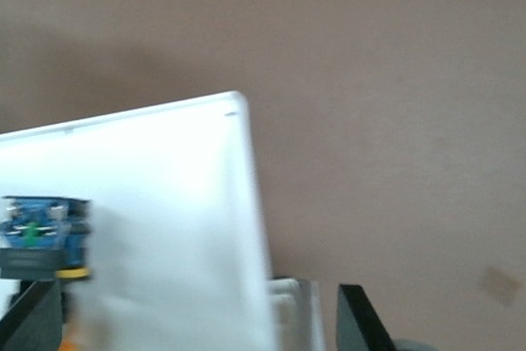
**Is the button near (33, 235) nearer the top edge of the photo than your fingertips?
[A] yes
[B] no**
[A]

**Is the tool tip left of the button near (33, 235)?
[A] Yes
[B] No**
[B]

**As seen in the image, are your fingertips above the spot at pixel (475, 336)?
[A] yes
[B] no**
[A]

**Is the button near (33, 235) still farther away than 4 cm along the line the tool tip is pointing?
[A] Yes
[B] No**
[A]

